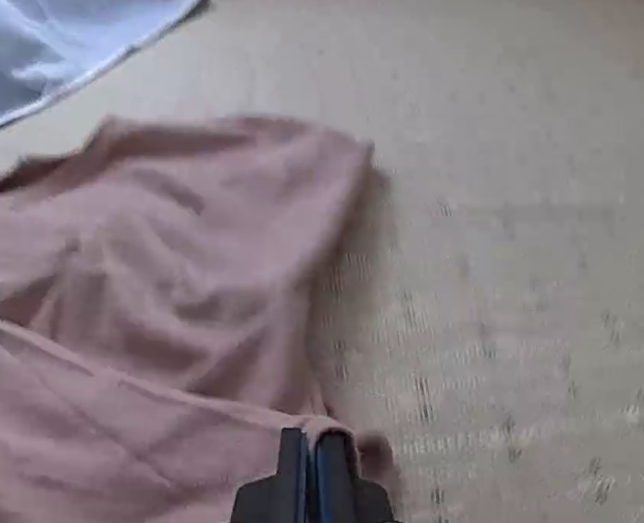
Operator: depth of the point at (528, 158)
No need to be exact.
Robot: Approximately 11 in.
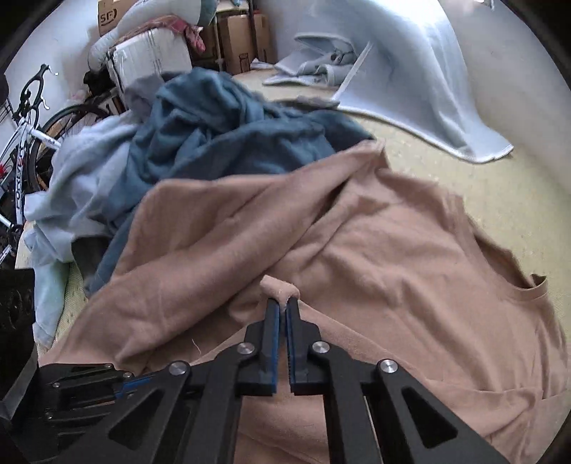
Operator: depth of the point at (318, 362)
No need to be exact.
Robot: Approximately 3 in.
